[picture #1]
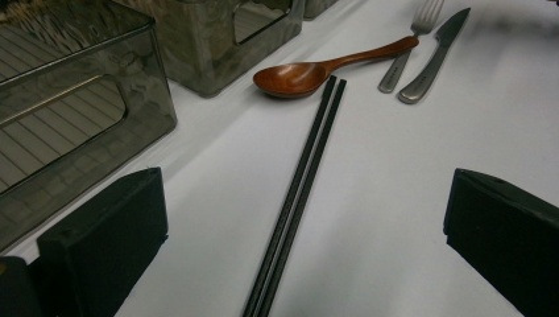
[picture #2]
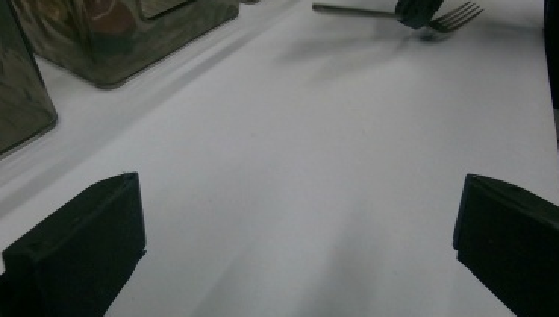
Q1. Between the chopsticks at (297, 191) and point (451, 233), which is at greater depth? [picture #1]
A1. chopsticks at (297, 191)

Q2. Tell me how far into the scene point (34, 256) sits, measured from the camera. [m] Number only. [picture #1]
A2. 0.150

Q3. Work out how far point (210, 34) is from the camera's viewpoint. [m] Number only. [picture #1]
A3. 0.198

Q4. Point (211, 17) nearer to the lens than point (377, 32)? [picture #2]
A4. yes

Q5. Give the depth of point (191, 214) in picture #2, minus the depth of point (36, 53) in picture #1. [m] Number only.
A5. -0.106

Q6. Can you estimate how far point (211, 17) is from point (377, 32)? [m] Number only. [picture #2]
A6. 0.155

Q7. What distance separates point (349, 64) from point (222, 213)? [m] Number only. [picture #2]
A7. 0.169

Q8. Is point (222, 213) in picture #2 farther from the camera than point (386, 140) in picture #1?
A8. no

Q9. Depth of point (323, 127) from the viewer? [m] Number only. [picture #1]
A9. 0.220

